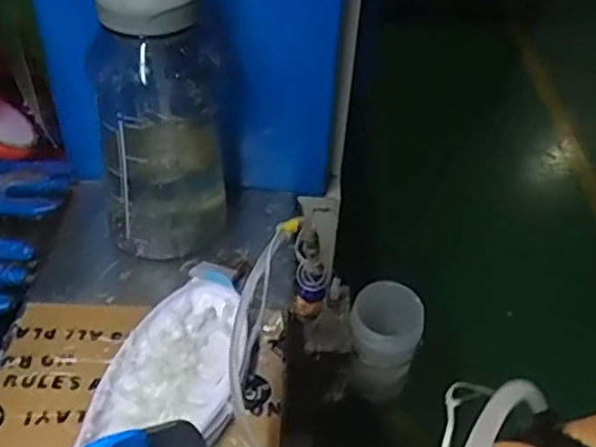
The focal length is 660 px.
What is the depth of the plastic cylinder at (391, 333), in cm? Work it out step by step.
Endpoints: (386, 280), (386, 400)
Actual size ≈ 12.7 cm
Size in pixels = 400 - 280 = 120 px
Distance from the camera = focal length · actual size / size in pixels = 660 · 12.7 / 120 = 69.8 cm
